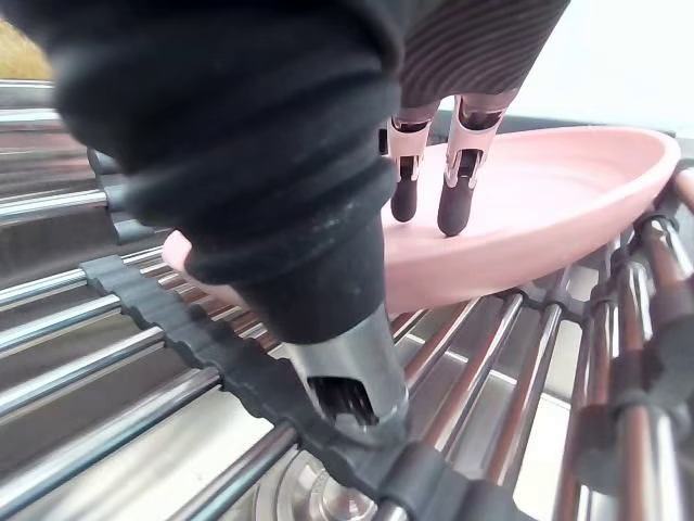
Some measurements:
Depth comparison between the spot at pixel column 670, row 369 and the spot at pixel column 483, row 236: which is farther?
the spot at pixel column 483, row 236
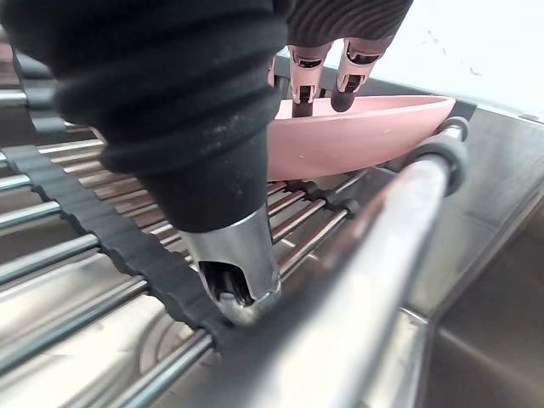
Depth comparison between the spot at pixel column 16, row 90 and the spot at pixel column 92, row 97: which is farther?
the spot at pixel column 16, row 90
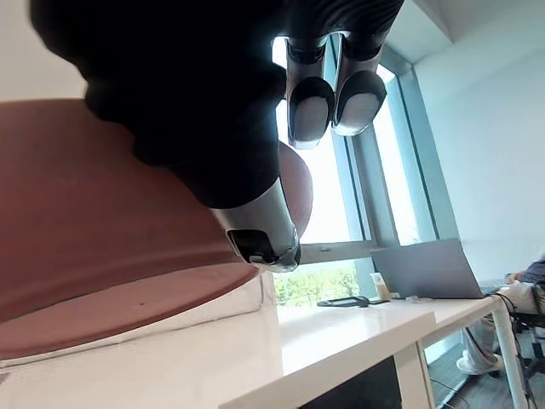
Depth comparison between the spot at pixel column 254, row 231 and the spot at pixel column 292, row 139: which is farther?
the spot at pixel column 292, row 139
